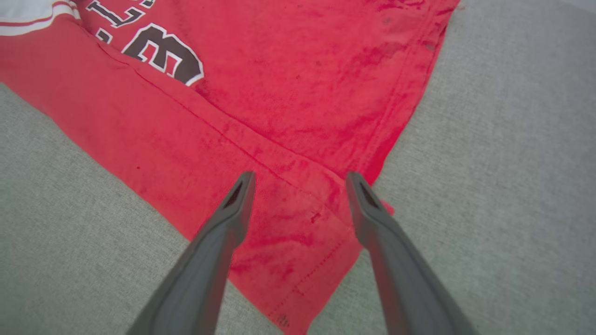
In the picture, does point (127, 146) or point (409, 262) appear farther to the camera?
point (127, 146)

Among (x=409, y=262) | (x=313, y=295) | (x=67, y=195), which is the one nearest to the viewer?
(x=409, y=262)

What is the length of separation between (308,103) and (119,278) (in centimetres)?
16.7

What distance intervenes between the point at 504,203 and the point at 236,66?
203mm

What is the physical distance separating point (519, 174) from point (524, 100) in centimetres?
6.0

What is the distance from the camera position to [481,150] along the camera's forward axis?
0.484 feet

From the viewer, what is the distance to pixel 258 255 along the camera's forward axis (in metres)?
0.133

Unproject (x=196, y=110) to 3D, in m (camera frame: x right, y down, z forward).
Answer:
(-0.070, -0.038, 0.159)

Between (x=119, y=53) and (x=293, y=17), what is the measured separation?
0.144 m

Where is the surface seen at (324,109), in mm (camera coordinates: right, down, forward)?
(19, -38, 156)

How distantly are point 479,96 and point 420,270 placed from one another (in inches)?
6.22

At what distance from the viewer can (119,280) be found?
14.0 centimetres

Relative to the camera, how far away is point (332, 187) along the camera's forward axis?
0.139 m

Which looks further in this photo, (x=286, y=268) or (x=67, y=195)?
(x=67, y=195)

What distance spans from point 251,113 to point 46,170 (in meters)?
0.161

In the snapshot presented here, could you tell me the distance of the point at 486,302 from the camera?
12.3 cm

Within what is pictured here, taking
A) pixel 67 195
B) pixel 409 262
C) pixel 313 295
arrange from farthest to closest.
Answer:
pixel 67 195 → pixel 313 295 → pixel 409 262

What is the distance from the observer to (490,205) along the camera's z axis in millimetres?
137

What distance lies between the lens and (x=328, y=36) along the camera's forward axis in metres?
0.176

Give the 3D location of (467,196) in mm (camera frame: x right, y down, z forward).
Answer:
(107, 20, 139)

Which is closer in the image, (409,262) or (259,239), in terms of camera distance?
(409,262)

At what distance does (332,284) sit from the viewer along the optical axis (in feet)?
0.414

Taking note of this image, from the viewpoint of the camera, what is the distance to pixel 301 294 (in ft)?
0.412
